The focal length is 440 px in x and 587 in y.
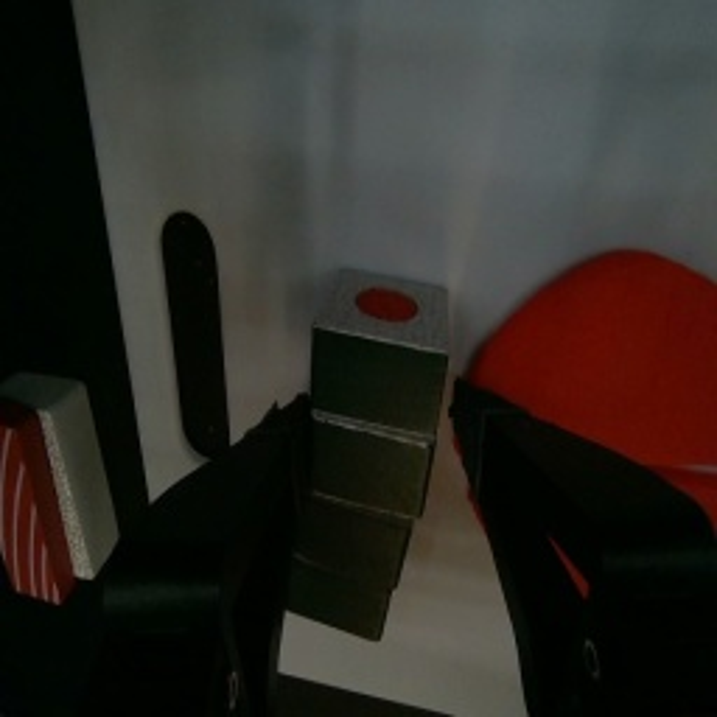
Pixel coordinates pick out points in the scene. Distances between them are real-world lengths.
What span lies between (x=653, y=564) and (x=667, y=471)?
0.303ft

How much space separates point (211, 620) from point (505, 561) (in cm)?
7.3

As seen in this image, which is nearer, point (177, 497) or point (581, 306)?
point (177, 497)

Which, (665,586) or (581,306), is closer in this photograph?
(665,586)

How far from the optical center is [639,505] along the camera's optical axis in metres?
0.074

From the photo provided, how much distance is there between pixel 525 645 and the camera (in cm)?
10.2

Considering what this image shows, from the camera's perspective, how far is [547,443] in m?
0.098

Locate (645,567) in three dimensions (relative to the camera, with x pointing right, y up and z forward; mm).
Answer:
(46, -26, 71)

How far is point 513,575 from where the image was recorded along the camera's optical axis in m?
0.108

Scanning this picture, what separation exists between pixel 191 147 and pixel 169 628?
4.54 inches

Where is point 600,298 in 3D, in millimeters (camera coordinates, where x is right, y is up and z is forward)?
(72, 13, 132)

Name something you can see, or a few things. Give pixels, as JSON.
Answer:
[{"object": "black strip", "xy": [191, 323]}, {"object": "flat red disc", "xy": [600, 368]}]

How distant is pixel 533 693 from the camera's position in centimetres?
10.0

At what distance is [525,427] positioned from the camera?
0.347 feet

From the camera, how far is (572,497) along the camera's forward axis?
0.079 meters

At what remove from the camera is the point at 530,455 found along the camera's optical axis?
0.094 metres

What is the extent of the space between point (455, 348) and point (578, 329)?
0.038 metres
